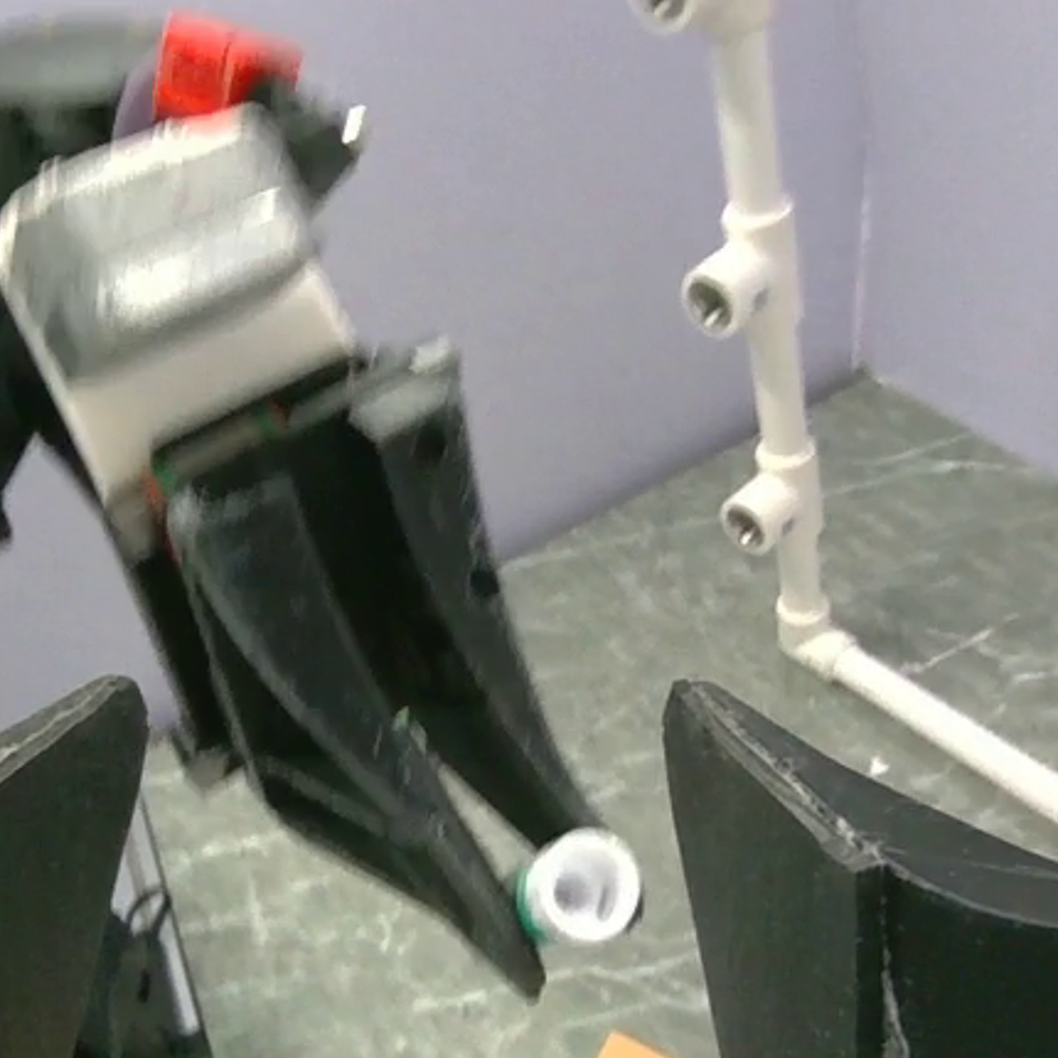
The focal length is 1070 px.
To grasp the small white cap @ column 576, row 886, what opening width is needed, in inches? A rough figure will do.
About 1 in, judging by the image.
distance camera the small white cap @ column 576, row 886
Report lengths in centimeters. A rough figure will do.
It's roughly 21 cm from the lens.
